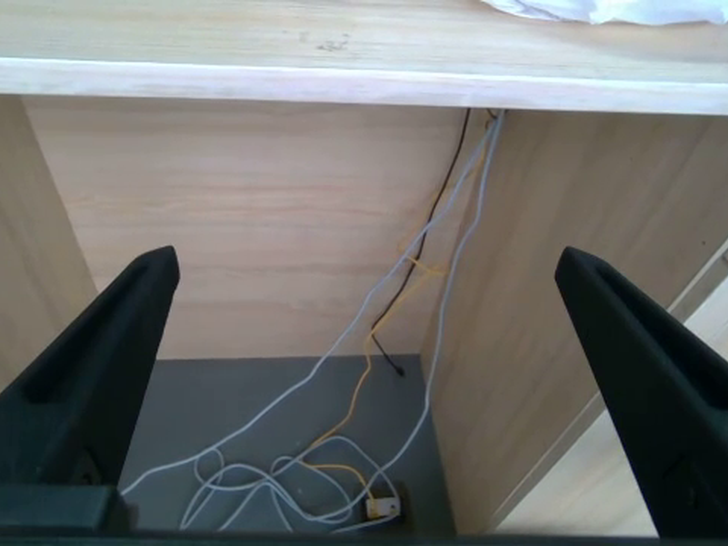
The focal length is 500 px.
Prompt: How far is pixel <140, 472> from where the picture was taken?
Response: The camera depth at pixel <140, 472> is 0.981 metres.

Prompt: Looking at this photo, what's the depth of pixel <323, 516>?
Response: The range from the camera to pixel <323, 516> is 0.974 metres.

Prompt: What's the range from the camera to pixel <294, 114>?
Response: The distance from the camera to pixel <294, 114> is 0.759 metres.

